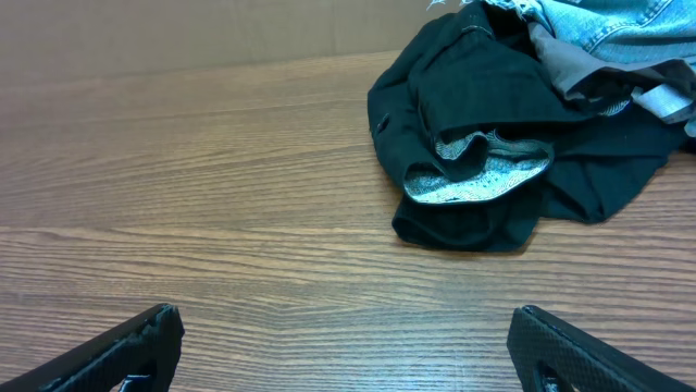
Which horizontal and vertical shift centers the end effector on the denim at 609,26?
22.2 cm right and 7.7 cm up.
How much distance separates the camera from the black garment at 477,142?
26.4 cm.
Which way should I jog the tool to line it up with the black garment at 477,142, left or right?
Right.
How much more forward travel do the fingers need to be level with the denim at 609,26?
25.8 cm.
